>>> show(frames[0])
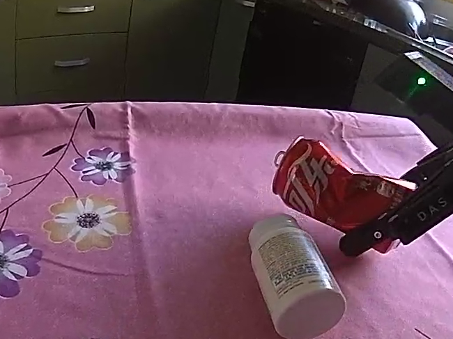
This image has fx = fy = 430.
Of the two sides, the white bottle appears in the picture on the right.
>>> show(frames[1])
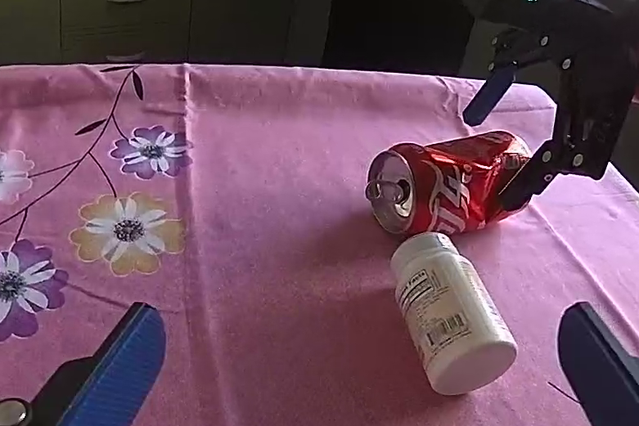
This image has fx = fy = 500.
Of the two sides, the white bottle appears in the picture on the right.
